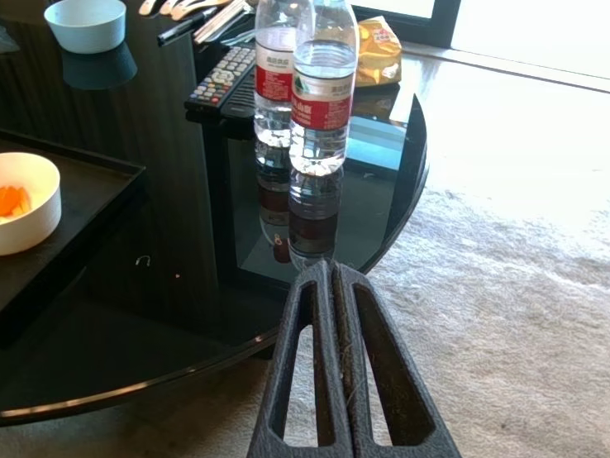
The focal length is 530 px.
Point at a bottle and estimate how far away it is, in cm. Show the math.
Position in the image: (326, 50)
Endpoints: (293, 85), (353, 88)
Span in pixels = sqrt((353 - 293)^2 + (88 - 85)^2) = 60 px
Actual span ≈ 6.1 cm
Depth = focal length * actual span / span in pixels = 530 * 6.1 / 60 = 53.9 cm
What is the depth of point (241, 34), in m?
0.87
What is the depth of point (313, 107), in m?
0.55
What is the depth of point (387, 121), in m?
0.70
